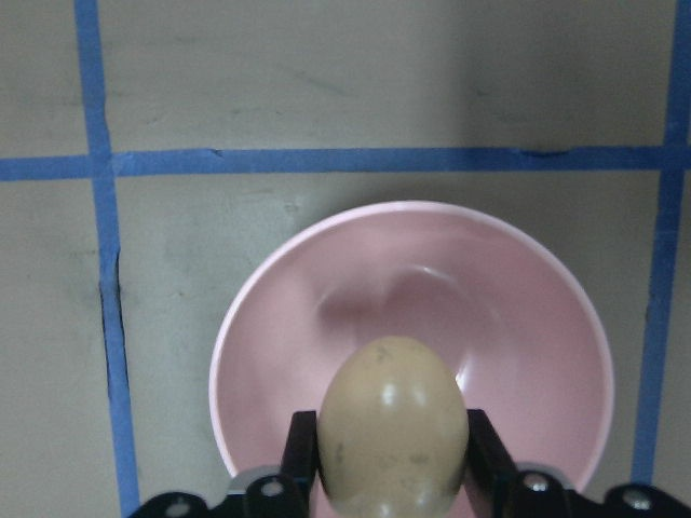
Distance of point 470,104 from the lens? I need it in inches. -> roughly 8.0in
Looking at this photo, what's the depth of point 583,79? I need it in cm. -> roughly 20.0cm
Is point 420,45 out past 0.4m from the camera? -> nope
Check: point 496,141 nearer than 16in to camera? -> yep
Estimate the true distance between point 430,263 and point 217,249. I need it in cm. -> roughly 9.2cm
